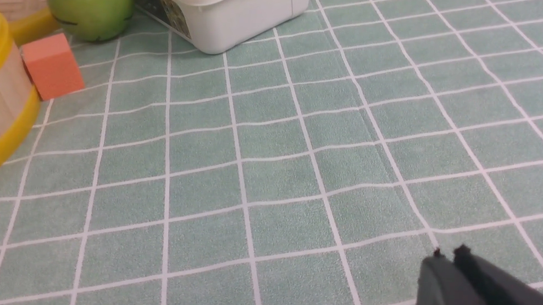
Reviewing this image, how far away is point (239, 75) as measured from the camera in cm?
40.2

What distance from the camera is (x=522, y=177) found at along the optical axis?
29.3cm

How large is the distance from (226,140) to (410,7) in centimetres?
22.7

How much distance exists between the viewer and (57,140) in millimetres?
360

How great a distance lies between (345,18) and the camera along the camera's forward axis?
45.4 centimetres

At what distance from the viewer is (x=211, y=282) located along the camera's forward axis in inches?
10.14

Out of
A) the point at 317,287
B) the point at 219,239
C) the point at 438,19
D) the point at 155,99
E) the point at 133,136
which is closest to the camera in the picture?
the point at 317,287

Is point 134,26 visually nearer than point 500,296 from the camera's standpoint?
No

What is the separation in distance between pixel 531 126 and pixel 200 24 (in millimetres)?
253

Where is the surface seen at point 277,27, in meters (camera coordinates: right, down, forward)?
(0.006, -0.112, 0.454)

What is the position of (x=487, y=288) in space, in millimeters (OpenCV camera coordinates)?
(40, 26, 95)

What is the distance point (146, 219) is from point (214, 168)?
5.6cm

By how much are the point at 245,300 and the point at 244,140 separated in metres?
0.13

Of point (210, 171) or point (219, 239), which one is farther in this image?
point (210, 171)

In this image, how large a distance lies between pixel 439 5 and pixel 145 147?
0.29 m

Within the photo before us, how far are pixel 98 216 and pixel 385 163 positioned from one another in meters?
0.18

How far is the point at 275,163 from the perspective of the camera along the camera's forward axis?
0.32m

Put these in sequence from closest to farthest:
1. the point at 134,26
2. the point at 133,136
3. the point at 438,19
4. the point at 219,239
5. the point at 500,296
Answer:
the point at 500,296 < the point at 219,239 < the point at 133,136 < the point at 438,19 < the point at 134,26

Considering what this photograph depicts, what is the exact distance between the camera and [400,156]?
0.32m

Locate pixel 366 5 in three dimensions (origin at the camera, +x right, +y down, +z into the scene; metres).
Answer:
(0.087, -0.135, 0.468)

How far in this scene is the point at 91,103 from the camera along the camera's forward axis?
1.285 ft

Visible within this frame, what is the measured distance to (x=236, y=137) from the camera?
345 mm

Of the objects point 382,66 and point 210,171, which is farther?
point 382,66
